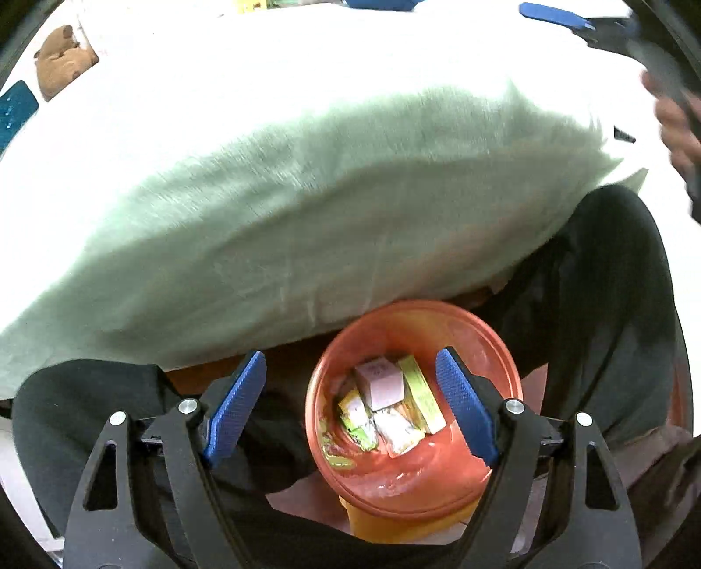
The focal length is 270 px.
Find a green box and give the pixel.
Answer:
(423, 398)

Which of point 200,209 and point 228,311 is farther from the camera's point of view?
point 228,311

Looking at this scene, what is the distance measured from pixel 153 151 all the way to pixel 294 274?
0.322ft

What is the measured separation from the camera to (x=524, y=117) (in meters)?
0.098

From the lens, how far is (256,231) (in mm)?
109

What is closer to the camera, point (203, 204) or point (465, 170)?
point (203, 204)

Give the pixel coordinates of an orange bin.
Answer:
(478, 342)

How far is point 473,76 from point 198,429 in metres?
0.169

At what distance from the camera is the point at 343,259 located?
15.2 centimetres

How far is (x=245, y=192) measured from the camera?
0.299 ft

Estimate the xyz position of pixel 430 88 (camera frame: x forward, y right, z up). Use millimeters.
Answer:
(82, 30, 77)

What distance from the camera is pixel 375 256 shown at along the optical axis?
160 millimetres

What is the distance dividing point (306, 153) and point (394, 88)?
0.137 feet

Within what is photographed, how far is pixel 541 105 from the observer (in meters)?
0.095

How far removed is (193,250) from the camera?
0.103m

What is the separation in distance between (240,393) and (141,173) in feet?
0.289

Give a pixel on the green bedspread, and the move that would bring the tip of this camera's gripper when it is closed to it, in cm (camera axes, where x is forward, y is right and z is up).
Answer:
(263, 210), offset (-3.0, -3.5, 6.5)

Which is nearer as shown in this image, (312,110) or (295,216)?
(312,110)

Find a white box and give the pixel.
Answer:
(380,384)

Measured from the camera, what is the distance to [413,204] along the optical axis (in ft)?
0.415

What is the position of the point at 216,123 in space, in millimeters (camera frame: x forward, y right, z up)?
(73, -47, 56)
